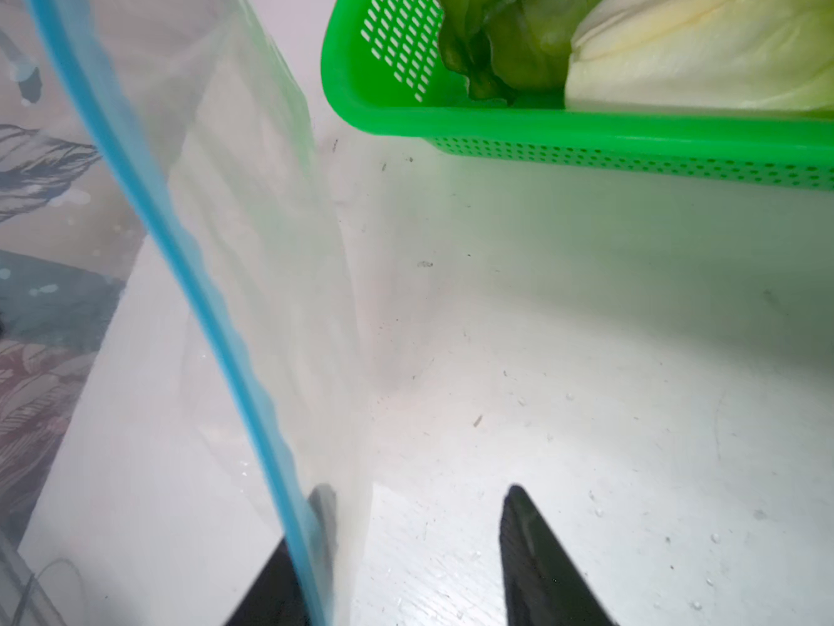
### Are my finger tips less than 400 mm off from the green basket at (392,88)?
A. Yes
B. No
A

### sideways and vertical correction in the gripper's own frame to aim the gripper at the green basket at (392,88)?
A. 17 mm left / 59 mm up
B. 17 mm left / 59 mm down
A

